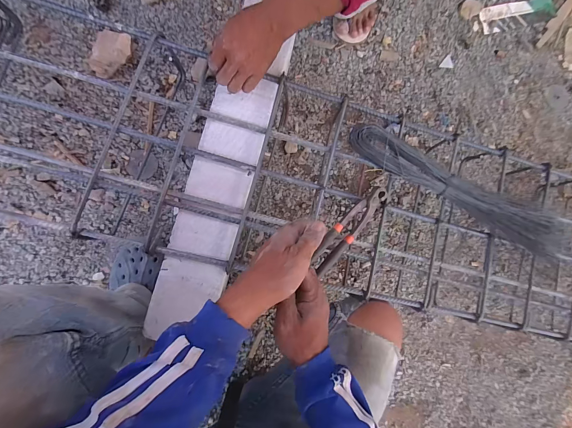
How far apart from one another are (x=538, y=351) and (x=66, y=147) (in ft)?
4.318

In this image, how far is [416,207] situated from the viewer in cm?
77.0

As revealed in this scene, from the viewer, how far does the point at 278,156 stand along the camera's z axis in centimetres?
70.8

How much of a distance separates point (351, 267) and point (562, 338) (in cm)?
44.2

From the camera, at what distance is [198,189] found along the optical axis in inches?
18.88

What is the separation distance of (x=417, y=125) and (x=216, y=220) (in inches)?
23.76

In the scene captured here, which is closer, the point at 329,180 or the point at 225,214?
the point at 225,214

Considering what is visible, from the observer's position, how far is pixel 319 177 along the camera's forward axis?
0.722m

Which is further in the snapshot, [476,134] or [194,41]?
[476,134]

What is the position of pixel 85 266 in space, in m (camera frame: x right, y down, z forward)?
(-0.424, 0.111, 0.645)

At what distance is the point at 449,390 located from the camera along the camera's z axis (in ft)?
2.416

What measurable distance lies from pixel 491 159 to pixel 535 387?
0.643m

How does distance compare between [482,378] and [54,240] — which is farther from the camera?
[482,378]

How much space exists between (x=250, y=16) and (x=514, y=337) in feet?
3.304

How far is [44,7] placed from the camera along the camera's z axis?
2.180 feet

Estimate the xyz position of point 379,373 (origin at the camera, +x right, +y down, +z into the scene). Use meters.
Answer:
(0.146, 0.249, 0.447)

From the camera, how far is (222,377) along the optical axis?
286 mm

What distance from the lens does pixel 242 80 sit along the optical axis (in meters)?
0.459

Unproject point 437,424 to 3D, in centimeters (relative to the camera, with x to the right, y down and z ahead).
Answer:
(38.8, 53.7, 72.5)

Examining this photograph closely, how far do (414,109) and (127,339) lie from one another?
81.2 cm

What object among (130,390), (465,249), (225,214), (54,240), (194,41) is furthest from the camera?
(465,249)

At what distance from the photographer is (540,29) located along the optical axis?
0.812m

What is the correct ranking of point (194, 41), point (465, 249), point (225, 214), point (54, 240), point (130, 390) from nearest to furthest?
point (130, 390) < point (225, 214) < point (54, 240) < point (194, 41) < point (465, 249)
